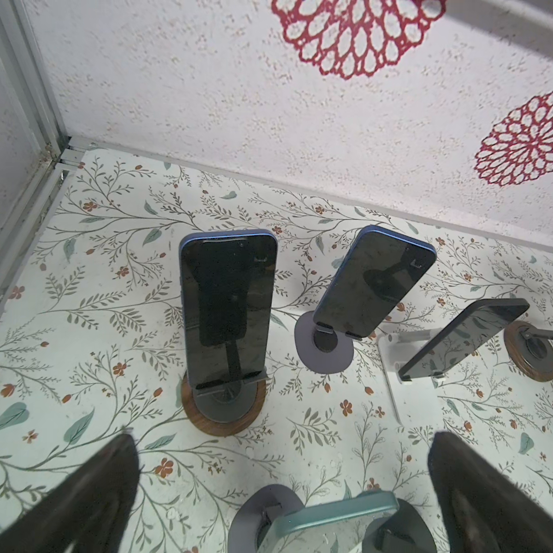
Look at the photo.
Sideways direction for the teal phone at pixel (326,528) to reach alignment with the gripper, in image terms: left.
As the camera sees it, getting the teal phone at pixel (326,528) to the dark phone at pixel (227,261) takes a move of 2.5 inches left, 5.2 inches up and 2.4 inches forward.
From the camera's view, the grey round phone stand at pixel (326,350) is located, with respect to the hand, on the right.
